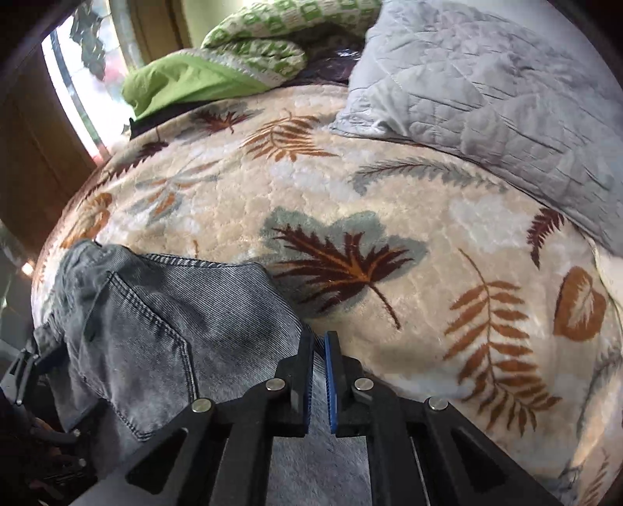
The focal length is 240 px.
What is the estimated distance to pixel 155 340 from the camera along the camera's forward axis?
14.3 centimetres

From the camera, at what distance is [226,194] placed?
0.250 metres

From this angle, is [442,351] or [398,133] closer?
[442,351]

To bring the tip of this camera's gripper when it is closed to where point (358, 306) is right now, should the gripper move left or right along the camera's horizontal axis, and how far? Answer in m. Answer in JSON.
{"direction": "right", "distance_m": 0.031}

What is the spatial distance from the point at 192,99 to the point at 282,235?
40.2 centimetres

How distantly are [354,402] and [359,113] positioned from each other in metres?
0.348

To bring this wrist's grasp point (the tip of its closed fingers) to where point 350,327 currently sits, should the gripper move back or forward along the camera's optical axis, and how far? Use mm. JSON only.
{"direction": "forward", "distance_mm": 41}

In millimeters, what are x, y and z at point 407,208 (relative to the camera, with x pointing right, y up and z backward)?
(94, 69, -228)

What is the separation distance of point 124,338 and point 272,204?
18.8 centimetres

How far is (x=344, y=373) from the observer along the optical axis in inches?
3.46

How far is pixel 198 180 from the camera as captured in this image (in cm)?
26.9

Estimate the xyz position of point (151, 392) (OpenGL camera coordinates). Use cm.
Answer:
(-12.0, -8.6, -13.0)

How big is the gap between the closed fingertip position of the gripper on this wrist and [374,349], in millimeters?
54

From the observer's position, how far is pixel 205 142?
32.8cm

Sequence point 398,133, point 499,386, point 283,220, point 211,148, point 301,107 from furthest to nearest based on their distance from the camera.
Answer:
1. point 301,107
2. point 211,148
3. point 398,133
4. point 283,220
5. point 499,386

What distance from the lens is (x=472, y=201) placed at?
0.228 metres

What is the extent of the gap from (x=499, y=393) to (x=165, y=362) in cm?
25.5

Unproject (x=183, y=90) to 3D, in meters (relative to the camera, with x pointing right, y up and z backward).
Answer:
(-0.264, 0.368, -0.315)

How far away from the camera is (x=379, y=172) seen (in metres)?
0.259

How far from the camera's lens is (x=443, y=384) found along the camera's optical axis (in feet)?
0.462

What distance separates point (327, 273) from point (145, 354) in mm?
159

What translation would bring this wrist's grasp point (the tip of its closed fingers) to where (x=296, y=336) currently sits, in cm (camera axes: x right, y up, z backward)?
(-1.4, -0.3, -2.0)

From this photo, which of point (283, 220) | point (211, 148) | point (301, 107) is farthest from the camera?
point (301, 107)

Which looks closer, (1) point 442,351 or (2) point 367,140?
(1) point 442,351

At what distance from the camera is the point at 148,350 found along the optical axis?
0.456 feet
